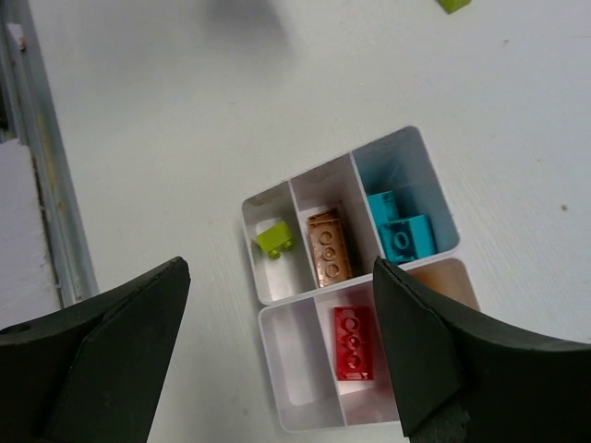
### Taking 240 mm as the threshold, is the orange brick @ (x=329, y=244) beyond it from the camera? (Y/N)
Y

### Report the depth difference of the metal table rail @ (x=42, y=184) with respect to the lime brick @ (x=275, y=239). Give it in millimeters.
70 mm

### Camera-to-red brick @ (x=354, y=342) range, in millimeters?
330 mm

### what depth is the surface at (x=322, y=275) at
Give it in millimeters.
342 mm

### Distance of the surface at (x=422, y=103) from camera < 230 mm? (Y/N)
N

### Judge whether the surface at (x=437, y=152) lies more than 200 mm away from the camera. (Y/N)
Y

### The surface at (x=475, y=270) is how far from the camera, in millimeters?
359 mm

